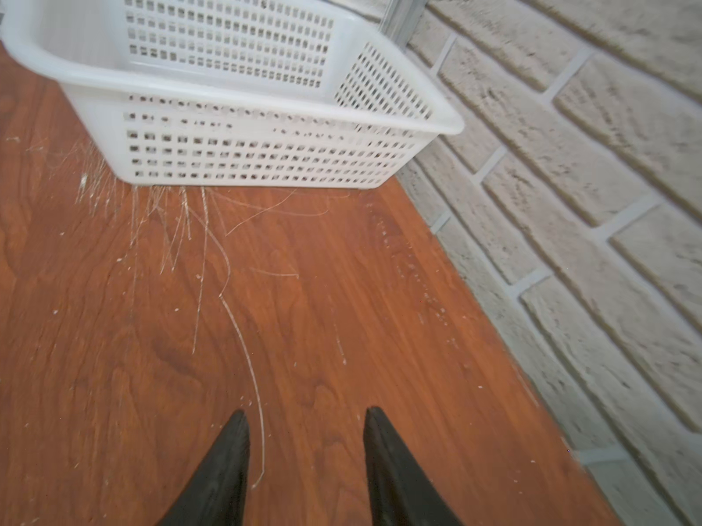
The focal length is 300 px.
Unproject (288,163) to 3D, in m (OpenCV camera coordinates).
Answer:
(-0.057, -0.083, 0.255)

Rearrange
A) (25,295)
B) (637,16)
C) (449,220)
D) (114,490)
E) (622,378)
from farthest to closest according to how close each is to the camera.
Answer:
(449,220)
(622,378)
(637,16)
(25,295)
(114,490)

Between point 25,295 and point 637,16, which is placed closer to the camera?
point 25,295

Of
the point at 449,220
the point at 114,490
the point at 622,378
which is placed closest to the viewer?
the point at 114,490

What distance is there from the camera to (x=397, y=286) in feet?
0.940

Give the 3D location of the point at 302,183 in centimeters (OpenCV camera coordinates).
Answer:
(-5.1, -7.6, 29.4)

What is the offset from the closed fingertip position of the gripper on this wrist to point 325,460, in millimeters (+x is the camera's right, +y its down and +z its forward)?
(-2, 61, 81)

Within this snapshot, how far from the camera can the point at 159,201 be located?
0.733 ft

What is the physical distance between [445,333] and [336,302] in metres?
0.105

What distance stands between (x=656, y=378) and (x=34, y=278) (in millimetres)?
463

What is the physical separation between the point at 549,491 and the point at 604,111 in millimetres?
287

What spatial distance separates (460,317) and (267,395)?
0.195m

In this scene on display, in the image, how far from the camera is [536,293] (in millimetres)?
338

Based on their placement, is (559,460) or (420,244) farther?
(420,244)

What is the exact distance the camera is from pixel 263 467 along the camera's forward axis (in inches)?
6.28

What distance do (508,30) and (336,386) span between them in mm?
375

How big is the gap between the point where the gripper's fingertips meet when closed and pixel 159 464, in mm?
107

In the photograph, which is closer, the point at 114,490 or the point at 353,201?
the point at 114,490

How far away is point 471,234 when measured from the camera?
15.16 inches

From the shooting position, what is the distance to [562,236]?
1.026ft

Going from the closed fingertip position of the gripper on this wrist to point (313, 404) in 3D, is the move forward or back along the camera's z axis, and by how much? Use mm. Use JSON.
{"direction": "forward", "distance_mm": 97}

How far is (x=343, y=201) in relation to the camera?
32.3 centimetres

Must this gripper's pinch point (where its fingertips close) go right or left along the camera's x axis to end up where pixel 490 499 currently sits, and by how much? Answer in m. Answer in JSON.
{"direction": "right", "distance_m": 0.105}

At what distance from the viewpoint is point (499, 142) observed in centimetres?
35.0

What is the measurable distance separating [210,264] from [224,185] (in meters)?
0.083

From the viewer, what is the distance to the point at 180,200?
23.2 cm

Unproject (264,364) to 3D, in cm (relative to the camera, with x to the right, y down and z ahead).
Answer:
(-5.9, 6.3, 19.1)
